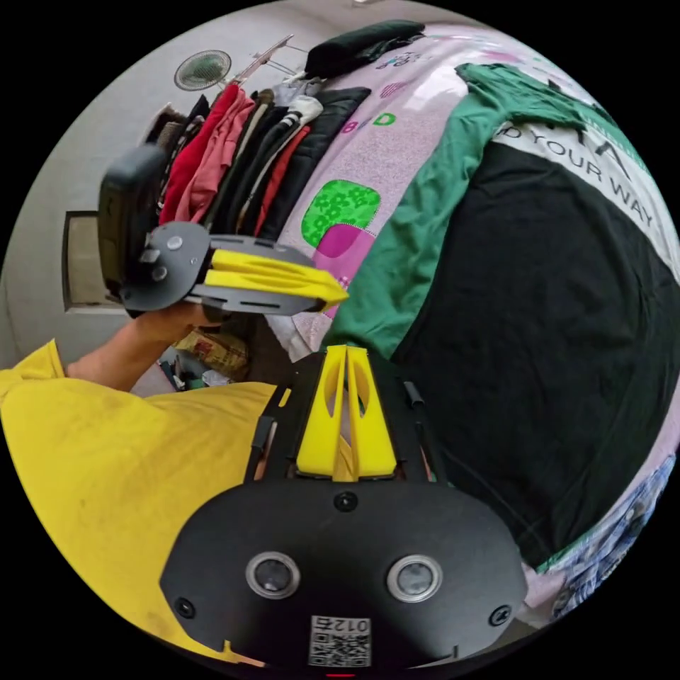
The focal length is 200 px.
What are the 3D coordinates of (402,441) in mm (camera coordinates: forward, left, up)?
(65, -23, -34)

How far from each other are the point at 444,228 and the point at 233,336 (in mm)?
2721

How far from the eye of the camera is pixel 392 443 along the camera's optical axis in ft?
0.216

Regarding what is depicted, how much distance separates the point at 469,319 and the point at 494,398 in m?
0.091

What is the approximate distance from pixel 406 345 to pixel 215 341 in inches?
103.18

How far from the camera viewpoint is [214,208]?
0.385 meters

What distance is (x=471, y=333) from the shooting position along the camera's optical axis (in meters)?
0.193

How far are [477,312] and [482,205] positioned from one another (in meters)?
0.145

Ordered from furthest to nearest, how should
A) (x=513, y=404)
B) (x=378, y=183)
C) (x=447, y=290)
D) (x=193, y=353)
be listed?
1. (x=193, y=353)
2. (x=378, y=183)
3. (x=447, y=290)
4. (x=513, y=404)

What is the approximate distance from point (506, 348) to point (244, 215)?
2.067 ft

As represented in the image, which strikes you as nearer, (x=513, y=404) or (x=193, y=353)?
(x=513, y=404)

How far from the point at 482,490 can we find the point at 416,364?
0.592 feet

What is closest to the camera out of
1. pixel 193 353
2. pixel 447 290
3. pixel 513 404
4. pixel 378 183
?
pixel 513 404

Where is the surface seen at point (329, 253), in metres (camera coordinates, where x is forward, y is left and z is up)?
(0.346, 0.016, 0.171)

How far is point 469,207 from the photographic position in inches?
7.35

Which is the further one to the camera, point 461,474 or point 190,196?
point 190,196

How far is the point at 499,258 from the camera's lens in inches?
6.71

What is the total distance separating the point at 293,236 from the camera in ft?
1.318

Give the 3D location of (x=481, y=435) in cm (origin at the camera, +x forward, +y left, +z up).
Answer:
(17.5, -16.0, -9.9)

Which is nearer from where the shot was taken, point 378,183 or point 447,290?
point 447,290

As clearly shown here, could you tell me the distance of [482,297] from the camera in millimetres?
185

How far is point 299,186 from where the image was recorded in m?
0.414

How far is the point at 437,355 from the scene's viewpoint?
217 millimetres
